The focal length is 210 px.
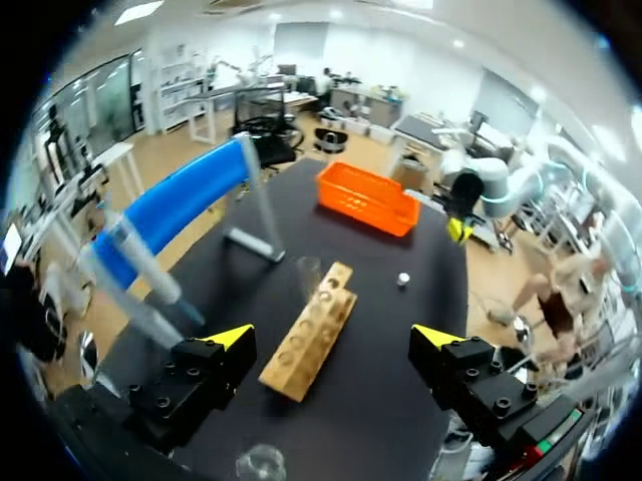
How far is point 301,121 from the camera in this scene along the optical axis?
3.373 meters

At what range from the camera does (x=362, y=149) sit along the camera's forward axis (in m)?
2.890

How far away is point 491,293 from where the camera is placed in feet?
5.094

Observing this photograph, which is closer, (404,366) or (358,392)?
(358,392)

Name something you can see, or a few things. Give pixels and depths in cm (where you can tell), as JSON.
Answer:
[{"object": "white stopper", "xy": [402, 280], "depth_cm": 46.9}, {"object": "pipette", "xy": [150, 263], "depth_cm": 16.2}, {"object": "orange bin", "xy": [366, 197]}, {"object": "wooden rack", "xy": [311, 326], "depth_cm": 30.3}, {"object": "clear test tube", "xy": [308, 273]}]

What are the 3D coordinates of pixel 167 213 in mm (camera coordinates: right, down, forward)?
(-197, -45, 196)

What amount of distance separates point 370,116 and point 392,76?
163.0 cm

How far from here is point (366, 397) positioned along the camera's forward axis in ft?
1.022

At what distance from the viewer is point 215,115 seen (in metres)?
3.266

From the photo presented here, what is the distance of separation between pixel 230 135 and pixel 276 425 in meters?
1.571

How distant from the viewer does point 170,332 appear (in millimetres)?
228

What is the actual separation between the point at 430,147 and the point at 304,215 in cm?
145.3

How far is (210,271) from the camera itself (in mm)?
416

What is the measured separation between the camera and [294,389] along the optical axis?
0.960 ft

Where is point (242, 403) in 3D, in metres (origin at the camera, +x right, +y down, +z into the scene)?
(-0.149, 0.255, 0.266)

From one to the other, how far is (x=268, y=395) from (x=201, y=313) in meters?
0.204

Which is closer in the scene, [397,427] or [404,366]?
[397,427]

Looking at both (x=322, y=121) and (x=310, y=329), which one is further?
(x=322, y=121)
